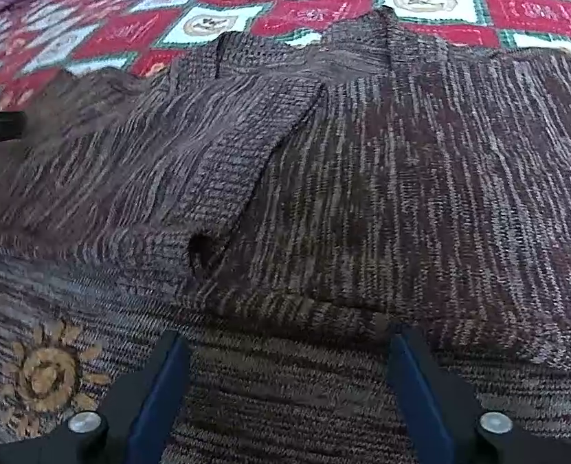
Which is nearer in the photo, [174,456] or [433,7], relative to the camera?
[174,456]

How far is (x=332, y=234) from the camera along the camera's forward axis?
144 millimetres

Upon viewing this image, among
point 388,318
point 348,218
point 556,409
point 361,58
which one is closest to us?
point 556,409

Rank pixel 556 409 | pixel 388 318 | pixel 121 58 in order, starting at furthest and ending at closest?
1. pixel 121 58
2. pixel 388 318
3. pixel 556 409

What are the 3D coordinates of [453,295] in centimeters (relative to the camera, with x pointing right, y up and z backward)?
(4.9, -1.9, -11.6)

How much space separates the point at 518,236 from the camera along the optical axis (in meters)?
0.122

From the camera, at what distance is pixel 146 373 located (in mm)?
89

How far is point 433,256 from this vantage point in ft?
0.416

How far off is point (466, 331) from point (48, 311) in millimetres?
151

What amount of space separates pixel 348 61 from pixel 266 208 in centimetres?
11.5

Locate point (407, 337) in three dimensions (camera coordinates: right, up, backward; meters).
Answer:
(0.030, -0.026, -0.099)

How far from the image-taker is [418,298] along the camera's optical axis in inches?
4.72

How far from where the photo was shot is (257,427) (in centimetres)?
11.0

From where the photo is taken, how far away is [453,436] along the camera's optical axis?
6.7 cm

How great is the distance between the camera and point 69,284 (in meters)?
0.156

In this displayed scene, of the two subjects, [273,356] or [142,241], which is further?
[142,241]

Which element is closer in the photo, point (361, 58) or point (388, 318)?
point (388, 318)

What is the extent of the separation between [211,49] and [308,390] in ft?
0.752

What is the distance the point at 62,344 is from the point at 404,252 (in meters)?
0.125

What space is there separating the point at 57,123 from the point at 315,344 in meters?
0.226

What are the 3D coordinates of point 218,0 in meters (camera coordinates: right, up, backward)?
(-0.069, 0.238, -0.385)

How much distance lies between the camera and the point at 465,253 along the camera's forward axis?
124 millimetres

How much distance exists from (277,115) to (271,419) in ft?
0.425
